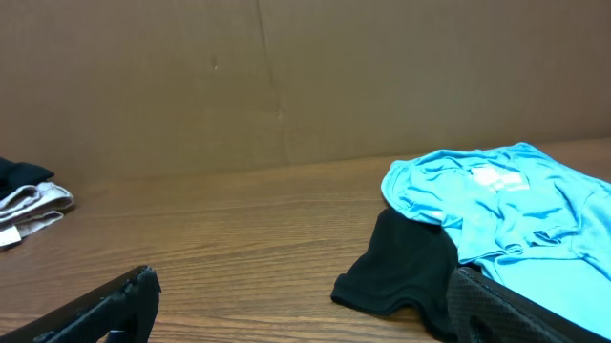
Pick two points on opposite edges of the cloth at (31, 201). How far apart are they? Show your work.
Actual span ≈ 8.3 cm
Endpoints: (24, 187), (44, 227)
Span in pixels = √((44 − 24)² + (227 − 187)²) = 45 px
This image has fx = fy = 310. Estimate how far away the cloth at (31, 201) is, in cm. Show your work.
Distance from the camera = focal length × actual span ÷ span in pixels = 310 × 8.3 ÷ 45 = 57.2 cm
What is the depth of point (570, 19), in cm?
48.4
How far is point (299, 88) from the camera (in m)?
0.576
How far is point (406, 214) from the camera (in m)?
0.406
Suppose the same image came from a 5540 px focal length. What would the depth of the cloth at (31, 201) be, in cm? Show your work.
Distance from the camera = focal length × actual span ÷ span in pixels = 5540 × 8.3 ÷ 45 = 1021.8 cm
